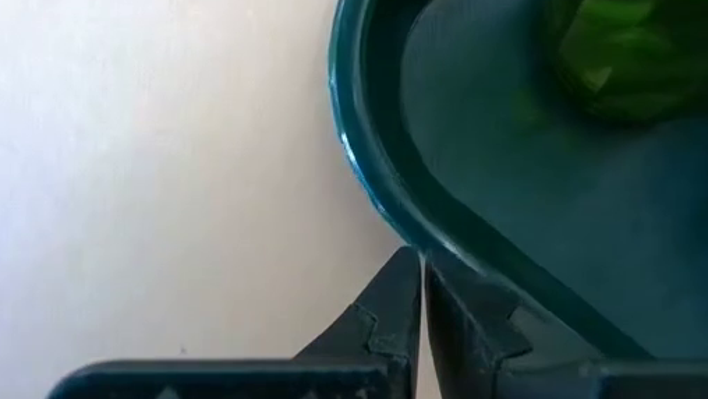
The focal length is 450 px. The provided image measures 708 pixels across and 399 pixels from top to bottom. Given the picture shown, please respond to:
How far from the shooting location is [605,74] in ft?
0.442

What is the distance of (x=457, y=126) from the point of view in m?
0.154

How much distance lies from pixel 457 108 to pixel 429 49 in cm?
2.3

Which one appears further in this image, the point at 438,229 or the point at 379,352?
the point at 438,229

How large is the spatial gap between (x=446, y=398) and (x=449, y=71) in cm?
11.0

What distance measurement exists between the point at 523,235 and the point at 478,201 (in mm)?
19

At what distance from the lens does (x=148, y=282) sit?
150 millimetres

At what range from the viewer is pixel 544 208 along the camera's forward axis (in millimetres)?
153

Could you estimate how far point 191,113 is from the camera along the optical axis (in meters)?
0.159

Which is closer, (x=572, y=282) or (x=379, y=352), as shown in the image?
(x=379, y=352)

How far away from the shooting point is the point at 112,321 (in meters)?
0.147

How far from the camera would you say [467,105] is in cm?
15.5

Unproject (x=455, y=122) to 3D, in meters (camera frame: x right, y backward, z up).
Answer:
(0.035, -0.155, 0.027)

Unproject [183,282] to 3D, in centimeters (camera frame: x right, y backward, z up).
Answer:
(-5.5, -15.0, -2.7)

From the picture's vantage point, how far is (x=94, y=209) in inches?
6.03

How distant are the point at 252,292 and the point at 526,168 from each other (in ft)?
0.335

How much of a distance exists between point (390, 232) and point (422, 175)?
2.3 cm

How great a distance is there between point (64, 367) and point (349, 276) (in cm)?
9.2

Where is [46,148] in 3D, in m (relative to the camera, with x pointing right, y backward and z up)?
(-0.102, -0.155, 0.017)

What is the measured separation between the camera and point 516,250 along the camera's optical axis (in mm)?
150
